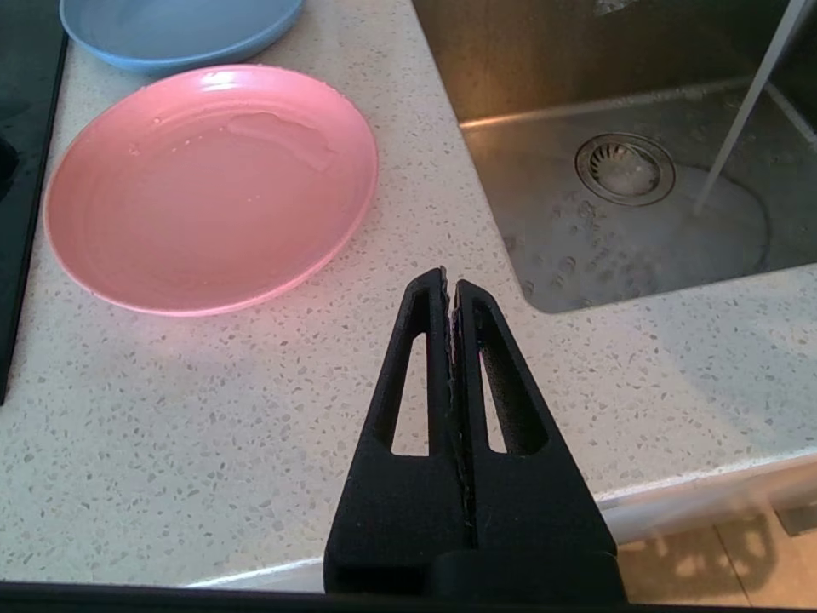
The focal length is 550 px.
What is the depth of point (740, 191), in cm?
64.0
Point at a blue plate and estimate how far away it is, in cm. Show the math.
Location: (156, 37)
Opposite edges: (71, 37), (280, 37)
Apparent span = 280 − 71 = 209 px
Real span ≈ 15.8 cm
Depth = focal length × real span ÷ apparent span = 550 × 15.8 ÷ 209 = 41.6 cm
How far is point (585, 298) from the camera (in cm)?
56.3
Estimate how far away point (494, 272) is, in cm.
32.2
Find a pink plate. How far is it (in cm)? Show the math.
Location: (208, 197)
Opposite edges: (52, 244), (373, 136)
Apparent span = √((373 − 52)² + (244 − 136)²) = 339 px
Real span ≈ 20.3 cm
Depth = focal length × real span ÷ apparent span = 550 × 20.3 ÷ 339 = 32.9 cm
